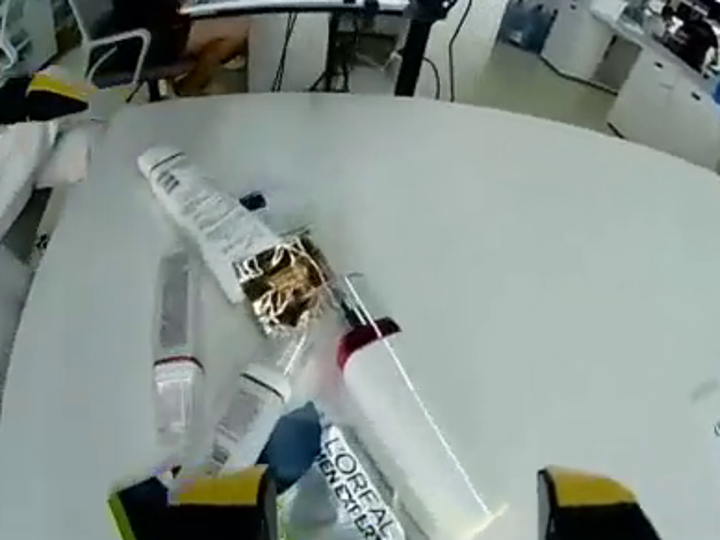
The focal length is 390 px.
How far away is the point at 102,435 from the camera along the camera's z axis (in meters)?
0.190

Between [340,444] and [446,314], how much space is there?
12.1cm

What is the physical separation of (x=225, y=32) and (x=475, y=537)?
165.4 cm

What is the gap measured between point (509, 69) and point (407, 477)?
319.6 cm

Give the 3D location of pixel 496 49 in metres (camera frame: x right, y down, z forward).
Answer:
(1.144, -2.020, 2.961)

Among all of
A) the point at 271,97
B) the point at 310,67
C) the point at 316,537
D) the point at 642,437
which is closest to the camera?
the point at 316,537

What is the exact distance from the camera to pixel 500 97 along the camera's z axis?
2225mm

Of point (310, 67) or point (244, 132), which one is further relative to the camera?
point (310, 67)

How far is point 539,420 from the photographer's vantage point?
8.97 inches

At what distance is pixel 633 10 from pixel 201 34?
12.646ft

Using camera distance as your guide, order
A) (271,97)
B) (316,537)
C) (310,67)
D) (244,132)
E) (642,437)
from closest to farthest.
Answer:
1. (316,537)
2. (642,437)
3. (244,132)
4. (271,97)
5. (310,67)

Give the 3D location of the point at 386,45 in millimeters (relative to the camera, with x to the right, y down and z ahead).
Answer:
(133, -1514, 2318)

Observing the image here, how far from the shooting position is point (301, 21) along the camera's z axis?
1.391 meters

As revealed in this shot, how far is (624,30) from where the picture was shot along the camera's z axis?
6.897ft

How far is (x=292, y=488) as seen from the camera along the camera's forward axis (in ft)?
0.613

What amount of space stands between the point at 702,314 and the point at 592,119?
8.858ft

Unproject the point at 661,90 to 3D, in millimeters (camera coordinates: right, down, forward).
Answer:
(1928, -1270, 1818)

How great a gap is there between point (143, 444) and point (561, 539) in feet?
0.731

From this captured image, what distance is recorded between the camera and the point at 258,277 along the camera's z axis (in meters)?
0.265

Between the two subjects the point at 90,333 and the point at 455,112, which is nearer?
the point at 90,333

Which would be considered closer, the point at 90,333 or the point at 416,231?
the point at 90,333

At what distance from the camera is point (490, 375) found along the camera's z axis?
0.810ft

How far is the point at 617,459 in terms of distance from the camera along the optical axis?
0.210 metres
